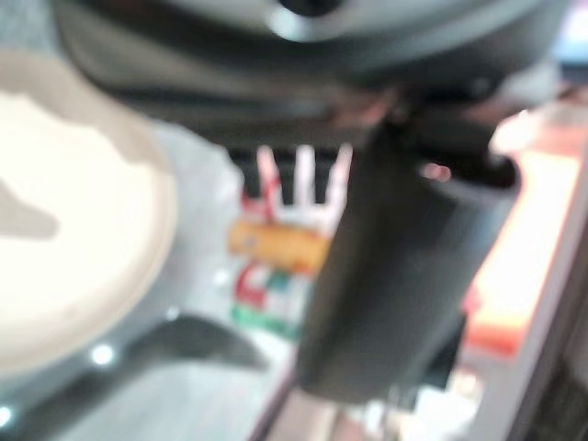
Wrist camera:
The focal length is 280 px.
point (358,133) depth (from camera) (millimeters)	63
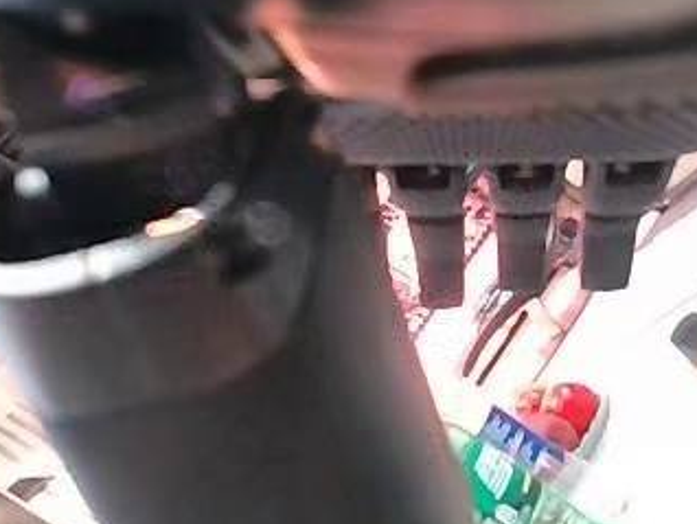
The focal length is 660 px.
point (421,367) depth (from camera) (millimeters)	69
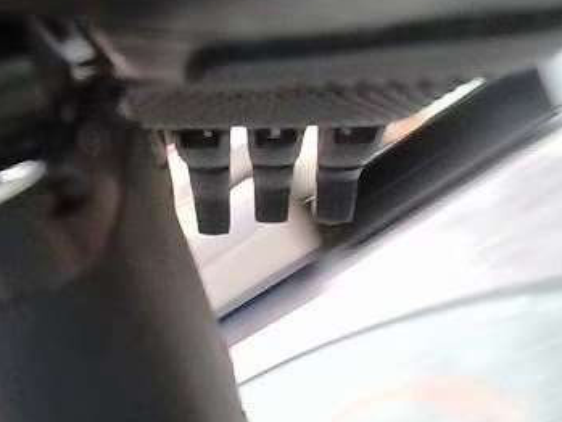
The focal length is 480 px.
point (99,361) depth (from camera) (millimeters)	58
